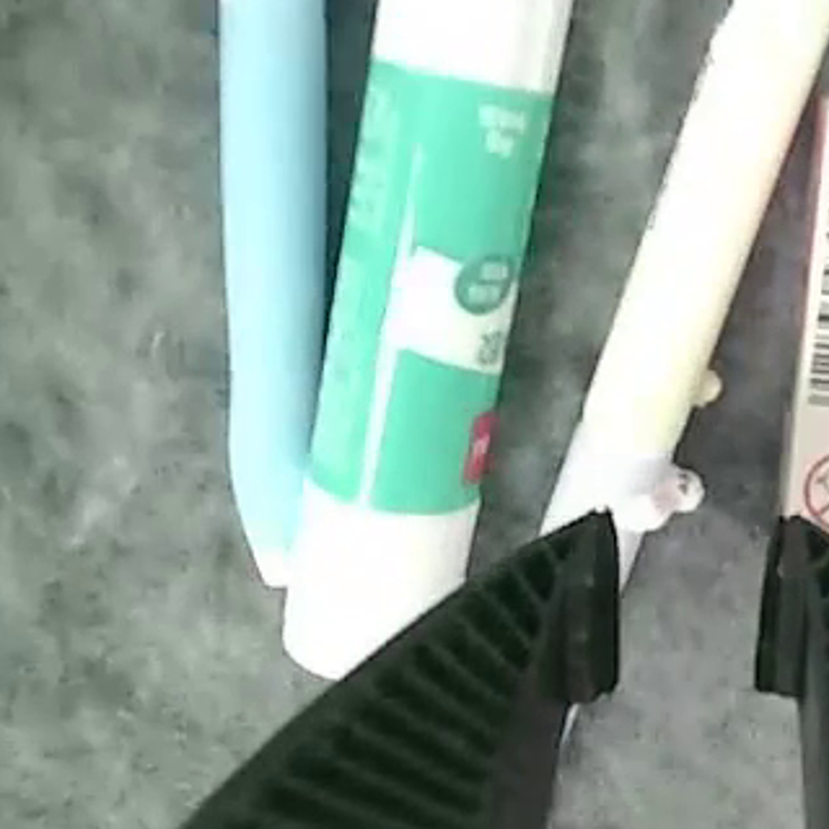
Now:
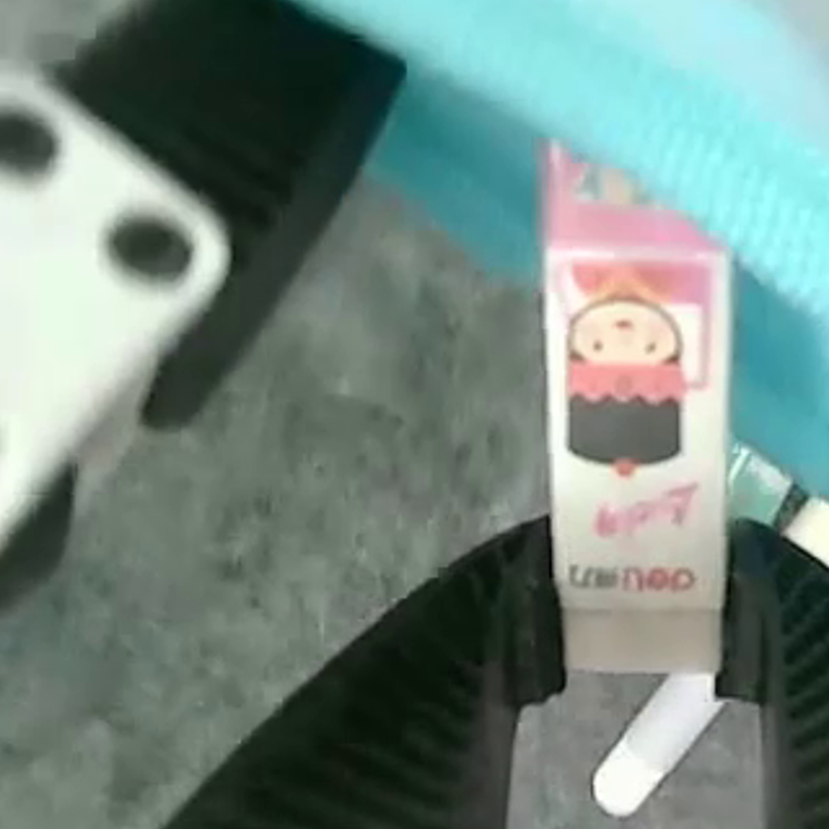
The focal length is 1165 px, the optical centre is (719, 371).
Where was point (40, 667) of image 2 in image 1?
out of view
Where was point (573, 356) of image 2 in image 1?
moved
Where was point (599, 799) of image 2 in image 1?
out of view
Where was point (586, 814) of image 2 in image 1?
out of view
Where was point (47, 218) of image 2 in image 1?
out of view
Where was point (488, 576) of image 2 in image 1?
on the gripper
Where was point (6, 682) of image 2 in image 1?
out of view
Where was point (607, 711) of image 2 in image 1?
hidden
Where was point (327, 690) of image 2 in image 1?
on the gripper
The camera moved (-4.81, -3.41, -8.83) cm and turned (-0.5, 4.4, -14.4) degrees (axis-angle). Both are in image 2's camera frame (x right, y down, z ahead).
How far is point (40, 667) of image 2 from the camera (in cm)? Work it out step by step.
In image 1: out of view, so can't triangulate
Depth ≈ 24.1 cm
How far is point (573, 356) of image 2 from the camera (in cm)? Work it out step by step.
In image 1: it moved, so can't triangulate
Depth ≈ 12.2 cm
